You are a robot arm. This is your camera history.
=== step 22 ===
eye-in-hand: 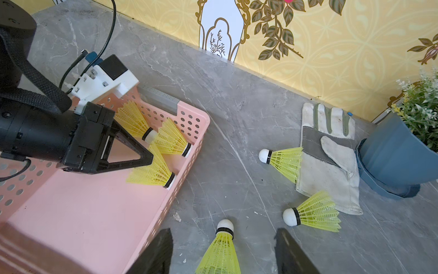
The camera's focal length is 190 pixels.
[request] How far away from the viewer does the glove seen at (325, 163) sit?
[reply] It's about 0.409 m away.
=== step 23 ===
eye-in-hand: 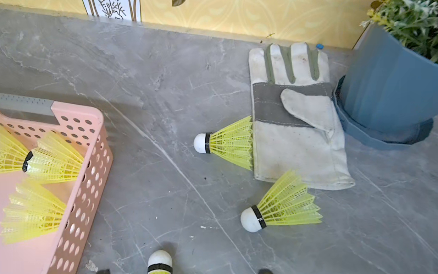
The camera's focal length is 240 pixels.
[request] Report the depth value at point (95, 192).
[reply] Looks like 0.265 m.
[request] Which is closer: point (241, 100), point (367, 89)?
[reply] The nearer one is point (367, 89).
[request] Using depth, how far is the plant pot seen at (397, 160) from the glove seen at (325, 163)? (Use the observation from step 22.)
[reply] About 0.118 m.
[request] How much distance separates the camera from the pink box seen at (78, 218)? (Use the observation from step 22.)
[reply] It's 0.283 m away.
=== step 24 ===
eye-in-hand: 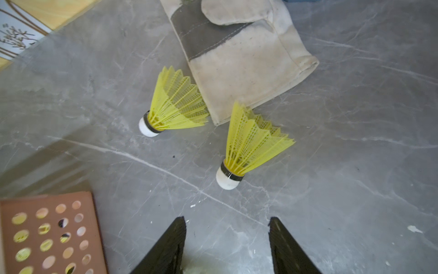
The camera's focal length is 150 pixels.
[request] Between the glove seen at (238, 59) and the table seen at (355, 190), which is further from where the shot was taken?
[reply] Looks like the glove.
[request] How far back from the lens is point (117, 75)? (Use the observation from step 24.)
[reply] About 0.233 m from the camera.
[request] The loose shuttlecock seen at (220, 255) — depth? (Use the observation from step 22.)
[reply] It's about 0.258 m away.
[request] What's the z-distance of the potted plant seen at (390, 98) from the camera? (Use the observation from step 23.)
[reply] That's 0.339 m.
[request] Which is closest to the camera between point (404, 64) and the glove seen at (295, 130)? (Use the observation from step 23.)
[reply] Point (404, 64) is nearer.
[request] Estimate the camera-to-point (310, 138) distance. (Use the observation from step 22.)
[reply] Close to 0.440 m.
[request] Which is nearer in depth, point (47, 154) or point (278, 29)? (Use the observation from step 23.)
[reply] Point (47, 154), it seems.
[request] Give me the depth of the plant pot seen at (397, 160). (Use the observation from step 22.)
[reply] Around 0.341 m.
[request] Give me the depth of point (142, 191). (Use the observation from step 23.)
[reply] About 0.300 m from the camera.
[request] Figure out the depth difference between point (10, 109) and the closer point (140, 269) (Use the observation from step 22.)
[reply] 0.093 m behind.
